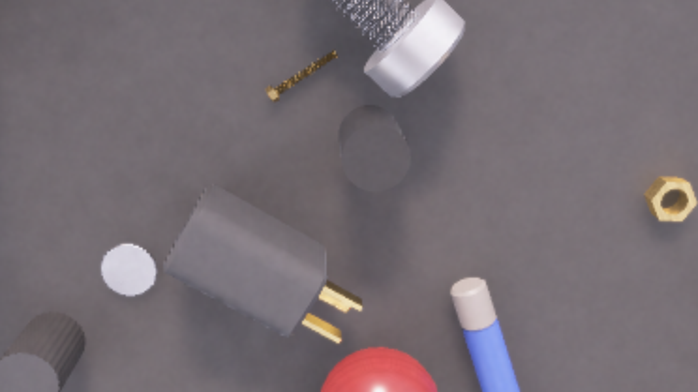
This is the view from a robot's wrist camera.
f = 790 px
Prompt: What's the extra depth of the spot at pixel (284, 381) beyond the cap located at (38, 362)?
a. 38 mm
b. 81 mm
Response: a

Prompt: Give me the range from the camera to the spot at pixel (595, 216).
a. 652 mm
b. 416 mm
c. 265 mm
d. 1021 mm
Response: c

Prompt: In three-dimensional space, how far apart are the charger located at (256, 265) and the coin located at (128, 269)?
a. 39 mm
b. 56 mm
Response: b

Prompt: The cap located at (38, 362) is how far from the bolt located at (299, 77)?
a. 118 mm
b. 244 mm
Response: a

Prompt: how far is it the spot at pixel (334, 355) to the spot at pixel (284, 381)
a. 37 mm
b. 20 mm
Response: b

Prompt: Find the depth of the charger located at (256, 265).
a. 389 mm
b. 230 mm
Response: b

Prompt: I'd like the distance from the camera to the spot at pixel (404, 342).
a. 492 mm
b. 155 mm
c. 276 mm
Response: c

